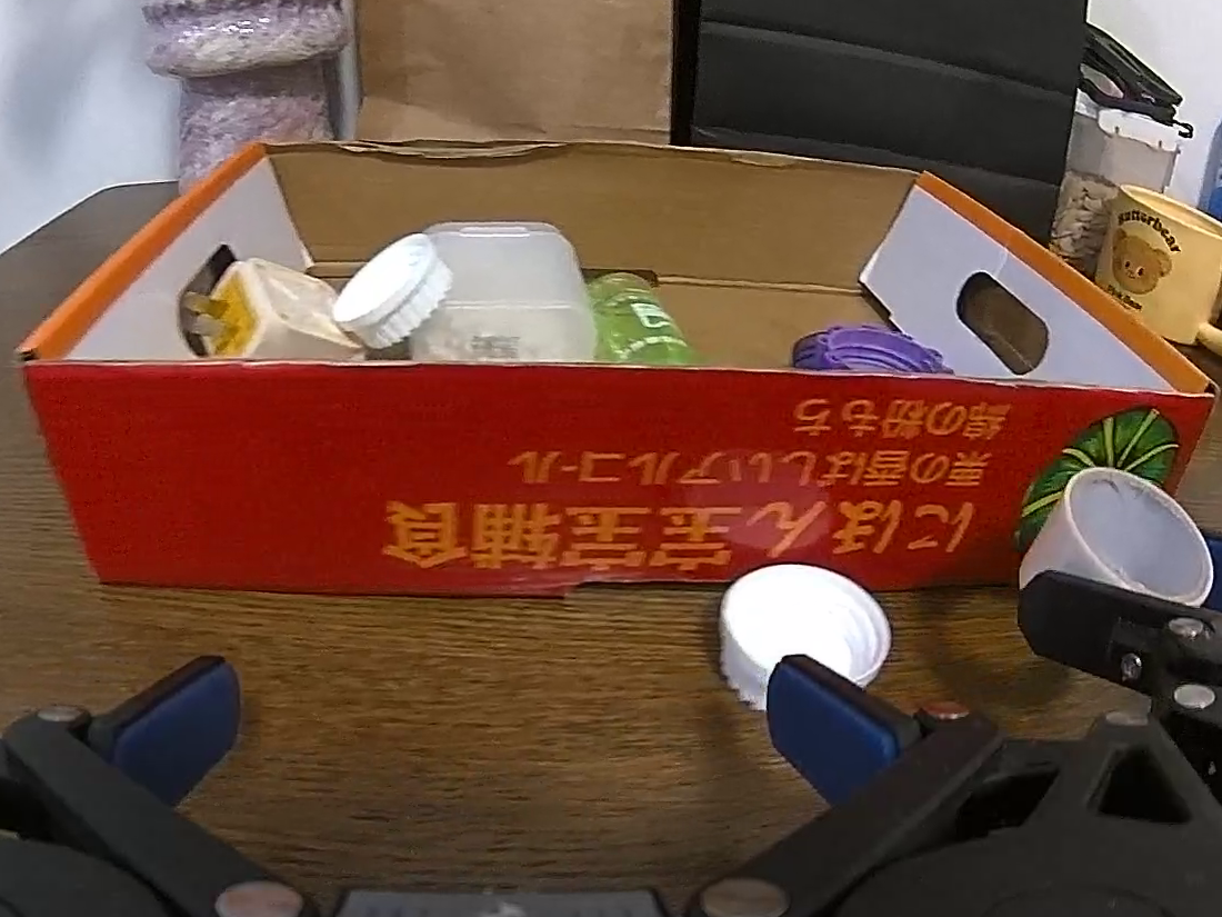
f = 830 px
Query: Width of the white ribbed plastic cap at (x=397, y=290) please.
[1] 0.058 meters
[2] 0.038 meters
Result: 2
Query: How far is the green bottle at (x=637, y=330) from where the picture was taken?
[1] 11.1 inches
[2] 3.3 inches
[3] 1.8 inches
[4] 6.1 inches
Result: 1
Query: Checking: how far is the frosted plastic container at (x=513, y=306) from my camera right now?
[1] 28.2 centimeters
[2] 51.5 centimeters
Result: 1
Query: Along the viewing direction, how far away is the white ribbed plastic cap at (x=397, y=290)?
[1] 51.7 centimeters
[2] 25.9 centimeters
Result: 2
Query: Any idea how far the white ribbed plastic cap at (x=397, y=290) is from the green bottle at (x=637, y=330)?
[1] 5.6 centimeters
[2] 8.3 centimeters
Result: 2
